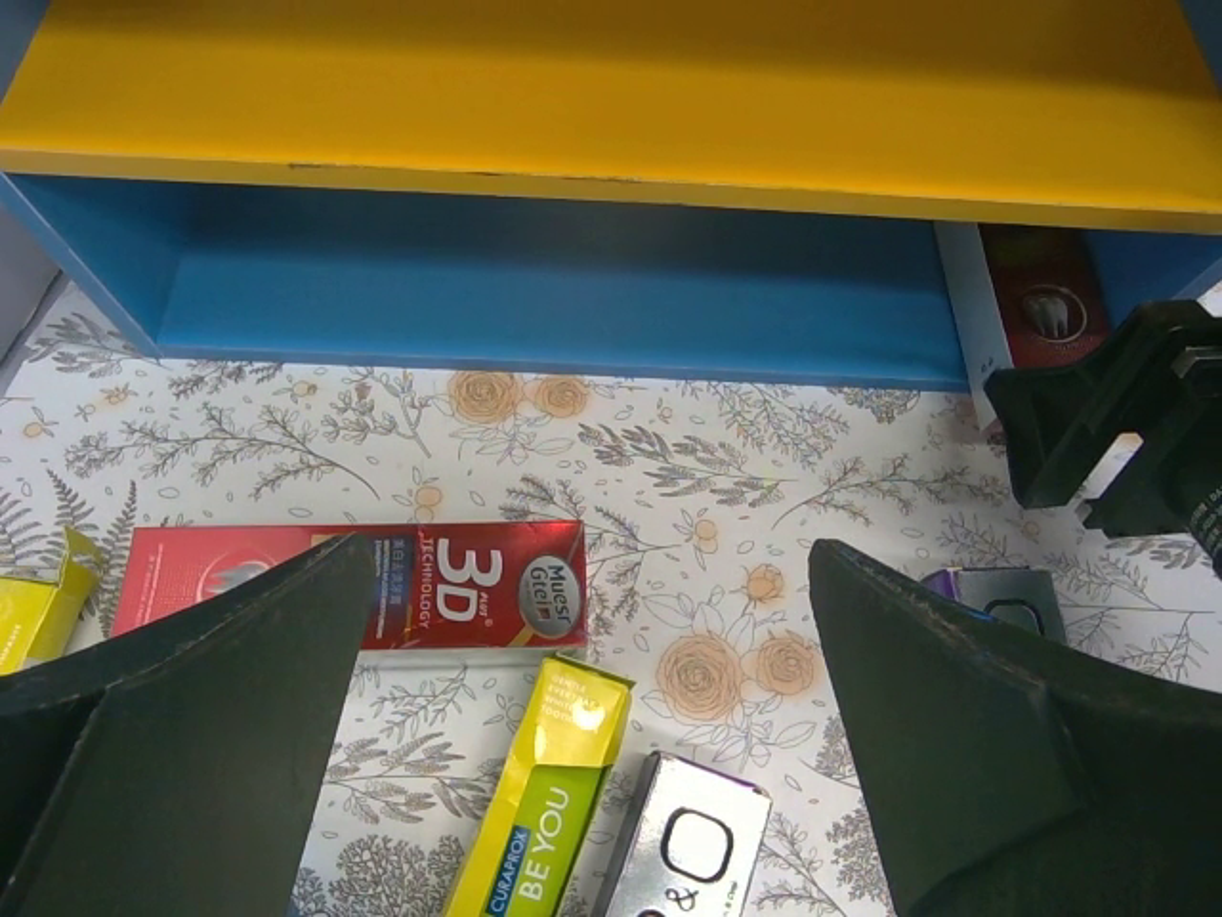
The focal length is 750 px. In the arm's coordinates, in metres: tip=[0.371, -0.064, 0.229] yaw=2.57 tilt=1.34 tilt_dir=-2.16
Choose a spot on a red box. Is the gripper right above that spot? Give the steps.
Red box: at (482, 583)
Spot straight below the gripper: (558, 701)
Error right in the image ~ -0.034 m
Error up in the image ~ 0.047 m
Image right, in the arm's axes = (cos(yaw), sin(yaw)) = (cos(2.57), sin(2.57)) = (-0.841, 0.541)
Image up, in the arm's axes = (-sin(yaw), cos(yaw)) = (-0.541, -0.841)
Move = error right * image right + error up * image up = -0.034 * (-0.841, 0.541) + 0.047 * (-0.541, -0.841) = (0.003, -0.058) m
New position = tip + move = (0.371, -0.064) + (0.003, -0.058) = (0.374, -0.122) m
Length of the move = sqrt(0.003**2 + (-0.058)**2) = 0.058 m
Lined up (within 0.02 m)? 0.058 >= 0.02, so no
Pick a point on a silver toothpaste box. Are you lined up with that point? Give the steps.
Silver toothpaste box: at (690, 839)
Spot straight below the gripper: (558, 701)
Error right in the image ~ 0.050 m
Error up in the image ~ -0.051 m
Image right, in the arm's axes = (cos(yaw), sin(yaw)) = (cos(2.57), sin(2.57)) = (-0.841, 0.541)
Image up, in the arm's axes = (-sin(yaw), cos(yaw)) = (-0.541, -0.841)
Move = error right * image right + error up * image up = 0.050 * (-0.841, 0.541) + (-0.051) * (-0.541, -0.841) = (-0.014, 0.070) m
New position = tip + move = (0.371, -0.064) + (-0.014, 0.070) = (0.357, 0.006) m
Length of the move = sqrt((-0.014)**2 + 0.070**2) = 0.071 m
Lined up (within 0.02 m)? 0.071 >= 0.02, so no
